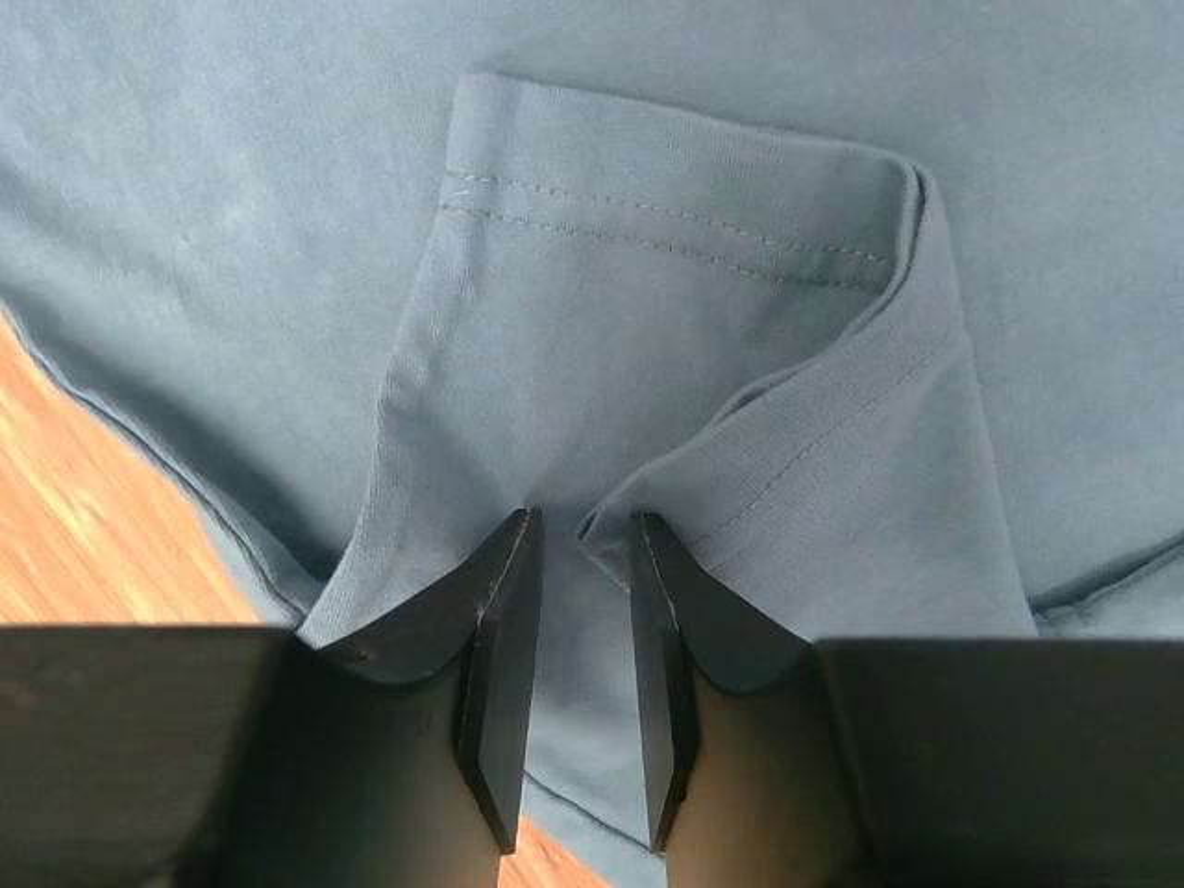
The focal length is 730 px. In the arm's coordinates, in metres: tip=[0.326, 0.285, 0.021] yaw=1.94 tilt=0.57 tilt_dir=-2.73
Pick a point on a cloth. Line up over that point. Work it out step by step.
Cloth: at (224, 184)
Spot straight below the gripper: (581, 526)
Offset right in the image ≈ -0.068 m
Offset up in the image ≈ 0.068 m
Image right, in the arm's axes = (cos(yaw), sin(yaw)) = (cos(1.94), sin(1.94)) = (-0.361, 0.933)
Image up, in the arm's axes = (-sin(yaw), cos(yaw)) = (-0.933, -0.361)
Move = offset right × image right + offset up × image up = -0.068 × (-0.361, 0.933) + 0.068 × (-0.933, -0.361) = (-0.039, -0.088) m
New position = tip + move = (0.326, 0.285) + (-0.039, -0.088) = (0.287, 0.197) m
Distance to move = √((-0.039)² + (-0.088)²) = 0.096 m
Lined up before the move (within 0.02 m)? 0.096 ≥ 0.02, so no
